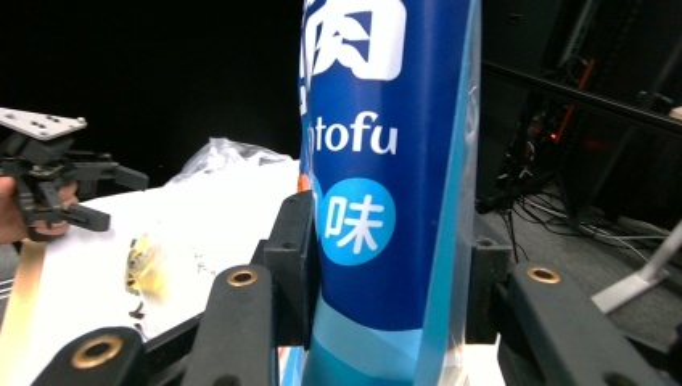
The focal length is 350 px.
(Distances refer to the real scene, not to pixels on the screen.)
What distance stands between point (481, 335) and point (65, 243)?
537 mm

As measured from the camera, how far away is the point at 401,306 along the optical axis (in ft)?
0.215

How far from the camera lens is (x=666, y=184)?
152.2cm

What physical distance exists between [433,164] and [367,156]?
0.037 ft

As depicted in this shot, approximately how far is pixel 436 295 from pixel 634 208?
6.838 ft

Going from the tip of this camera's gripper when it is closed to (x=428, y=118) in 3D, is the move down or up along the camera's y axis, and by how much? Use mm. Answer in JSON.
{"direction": "up", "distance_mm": 19}

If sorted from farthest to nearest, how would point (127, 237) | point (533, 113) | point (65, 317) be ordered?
point (533, 113) → point (127, 237) → point (65, 317)

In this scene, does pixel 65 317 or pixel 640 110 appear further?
pixel 640 110

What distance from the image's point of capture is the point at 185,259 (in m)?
0.333

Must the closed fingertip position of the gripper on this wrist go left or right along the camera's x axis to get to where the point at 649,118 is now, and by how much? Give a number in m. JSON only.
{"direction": "right", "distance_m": 0.723}

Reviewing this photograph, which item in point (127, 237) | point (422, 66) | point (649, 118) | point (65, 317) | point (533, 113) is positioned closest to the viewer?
point (422, 66)

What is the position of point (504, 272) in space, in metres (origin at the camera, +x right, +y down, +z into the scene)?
(0.036, 0.017, 0.076)

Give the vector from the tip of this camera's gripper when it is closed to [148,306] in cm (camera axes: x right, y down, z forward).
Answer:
(-19.5, 10.4, 22.5)

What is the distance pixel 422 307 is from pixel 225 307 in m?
0.036

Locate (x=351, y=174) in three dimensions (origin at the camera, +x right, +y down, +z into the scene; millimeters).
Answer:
(2, -3, 63)

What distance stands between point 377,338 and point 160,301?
12.77 inches

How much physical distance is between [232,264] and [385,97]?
0.413 m

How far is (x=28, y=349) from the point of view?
0.333 m

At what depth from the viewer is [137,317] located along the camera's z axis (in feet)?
1.130

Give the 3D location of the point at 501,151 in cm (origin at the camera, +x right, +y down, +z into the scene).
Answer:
(73.0, -18.5, 158.6)

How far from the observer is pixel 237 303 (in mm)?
61

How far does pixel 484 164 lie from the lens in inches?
64.54

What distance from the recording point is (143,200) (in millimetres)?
535

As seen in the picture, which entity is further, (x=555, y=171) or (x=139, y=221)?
(x=555, y=171)

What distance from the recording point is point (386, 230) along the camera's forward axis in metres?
0.063

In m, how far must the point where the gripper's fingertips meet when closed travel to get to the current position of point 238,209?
0.425
